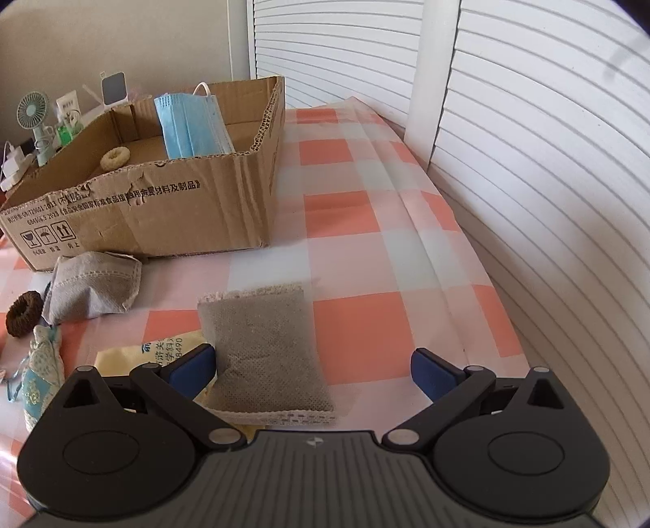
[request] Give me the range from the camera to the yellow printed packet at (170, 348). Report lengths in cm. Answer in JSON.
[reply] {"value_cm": 15.9}
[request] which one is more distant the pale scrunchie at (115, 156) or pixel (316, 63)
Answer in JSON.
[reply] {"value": "pixel (316, 63)"}
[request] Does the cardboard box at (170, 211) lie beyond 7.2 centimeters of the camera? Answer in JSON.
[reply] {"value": true}
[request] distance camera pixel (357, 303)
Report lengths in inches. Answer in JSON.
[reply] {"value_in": 7.3}
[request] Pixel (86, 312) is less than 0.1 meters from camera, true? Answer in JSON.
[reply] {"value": false}
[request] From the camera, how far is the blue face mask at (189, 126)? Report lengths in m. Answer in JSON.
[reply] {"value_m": 0.218}
